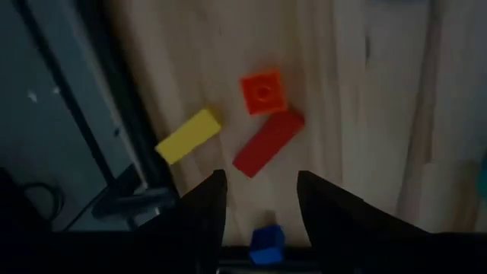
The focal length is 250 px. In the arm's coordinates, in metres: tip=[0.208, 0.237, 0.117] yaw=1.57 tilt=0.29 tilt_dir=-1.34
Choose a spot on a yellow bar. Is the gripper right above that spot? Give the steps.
Yellow bar: at (189, 136)
Where the gripper would land: (292, 113)
Error right in the image ≈ -0.093 m
Error up in the image ≈ -0.028 m
Image right, in the arm's axes = (cos(yaw), sin(yaw)) = (cos(1.57), sin(1.57)) = (0.001, 1.000)
Image up, in the arm's axes = (-sin(yaw), cos(yaw)) = (-1.000, 0.001)
Move = error right × image right + error up × image up = -0.093 × (0.001, 1.000) + (-0.028) × (-1.000, 0.001) = (0.028, -0.093) m
Goal = tip + move = (0.208, 0.237) + (0.028, -0.093) = (0.236, 0.144) m
Distance to move = √(0.028² + (-0.093)²) = 0.097 m
Lined up (within 0.02 m)? 0.097 ≥ 0.02, so no
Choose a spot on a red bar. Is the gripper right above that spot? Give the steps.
Red bar: at (268, 142)
Where the gripper would land: (292, 113)
Error right in the image ≈ -0.020 m
Error up in the image ≈ -0.028 m
Image right, in the arm's axes = (cos(yaw), sin(yaw)) = (cos(1.57), sin(1.57)) = (0.001, 1.000)
Image up, in the arm's axes = (-sin(yaw), cos(yaw)) = (-1.000, 0.001)
Move = error right × image right + error up × image up = -0.020 × (0.001, 1.000) + (-0.028) × (-1.000, 0.001) = (0.028, -0.020) m
Goal = tip + move = (0.208, 0.237) + (0.028, -0.020) = (0.236, 0.217) m
Distance to move = √(0.028² + (-0.020)²) = 0.034 m
Lined up (within 0.02 m)? 0.034 ≥ 0.02, so no
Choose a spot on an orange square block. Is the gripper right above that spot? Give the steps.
Orange square block: at (263, 90)
Where the gripper would land: (292, 113)
Error right in the image ≈ -0.023 m
Error up in the image ≈ 0.019 m
Image right, in the arm's axes = (cos(yaw), sin(yaw)) = (cos(1.57), sin(1.57)) = (0.001, 1.000)
Image up, in the arm's axes = (-sin(yaw), cos(yaw)) = (-1.000, 0.001)
Move = error right × image right + error up × image up = -0.023 × (0.001, 1.000) + 0.019 × (-1.000, 0.001) = (-0.019, -0.023) m
Goal = tip + move = (0.208, 0.237) + (-0.019, -0.023) = (0.189, 0.214) m
Distance to move = √((-0.019)² + (-0.023)²) = 0.030 m
Lined up (within 0.02 m)? 0.030 ≥ 0.02, so no
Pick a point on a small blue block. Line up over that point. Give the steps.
Small blue block: at (265, 243)
Where the gripper would land: (292, 113)
Error right in the image ≈ -0.018 m
Error up in the image ≈ -0.145 m
Image right, in the arm's axes = (cos(yaw), sin(yaw)) = (cos(1.57), sin(1.57)) = (0.001, 1.000)
Image up, in the arm's axes = (-sin(yaw), cos(yaw)) = (-1.000, 0.001)
Move = error right × image right + error up × image up = -0.018 × (0.001, 1.000) + (-0.145) × (-1.000, 0.001) = (0.145, -0.018) m
Goal = tip + move = (0.208, 0.237) + (0.145, -0.018) = (0.353, 0.219) m
Distance to move = √(0.145² + (-0.018)²) = 0.146 m
Lined up before the move (within 0.02 m)? 0.146 ≥ 0.02, so no
